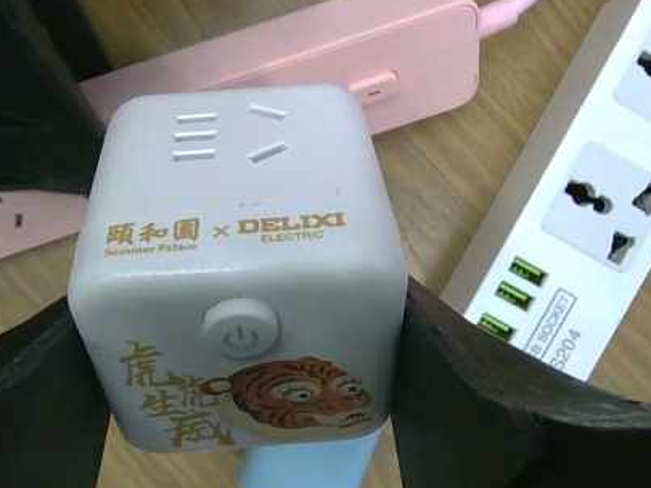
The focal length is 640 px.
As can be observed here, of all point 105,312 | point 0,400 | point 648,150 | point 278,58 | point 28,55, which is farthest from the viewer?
point 648,150

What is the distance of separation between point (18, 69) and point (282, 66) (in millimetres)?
78

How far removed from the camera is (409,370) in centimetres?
11.8

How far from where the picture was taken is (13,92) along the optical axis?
0.153m

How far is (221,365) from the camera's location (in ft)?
0.367

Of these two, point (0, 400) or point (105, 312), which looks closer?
point (0, 400)

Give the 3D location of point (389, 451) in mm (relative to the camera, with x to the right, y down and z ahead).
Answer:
(24, 80, 253)

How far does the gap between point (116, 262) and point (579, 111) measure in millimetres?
171

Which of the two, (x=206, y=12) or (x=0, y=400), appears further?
(x=206, y=12)

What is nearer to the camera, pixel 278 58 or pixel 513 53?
pixel 278 58

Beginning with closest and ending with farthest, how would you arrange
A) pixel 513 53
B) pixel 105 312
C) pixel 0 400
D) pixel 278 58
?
pixel 0 400 < pixel 105 312 < pixel 278 58 < pixel 513 53

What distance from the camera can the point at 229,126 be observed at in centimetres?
12.2

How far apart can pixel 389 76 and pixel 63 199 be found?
0.383 feet

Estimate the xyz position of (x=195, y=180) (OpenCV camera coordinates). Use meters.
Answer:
(-0.023, -0.011, 0.111)

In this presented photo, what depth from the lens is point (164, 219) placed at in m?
0.105

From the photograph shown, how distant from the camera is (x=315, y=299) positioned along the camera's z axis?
102mm

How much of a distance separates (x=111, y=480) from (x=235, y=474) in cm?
4.8

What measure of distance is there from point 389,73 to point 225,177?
0.367ft

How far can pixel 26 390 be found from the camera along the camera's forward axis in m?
0.087

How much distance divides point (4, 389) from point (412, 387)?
6.7 centimetres

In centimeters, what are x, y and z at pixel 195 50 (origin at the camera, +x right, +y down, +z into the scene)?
(-4.3, -6.4, 20.2)

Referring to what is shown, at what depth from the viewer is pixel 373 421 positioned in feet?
0.432

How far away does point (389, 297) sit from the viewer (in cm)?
10.5
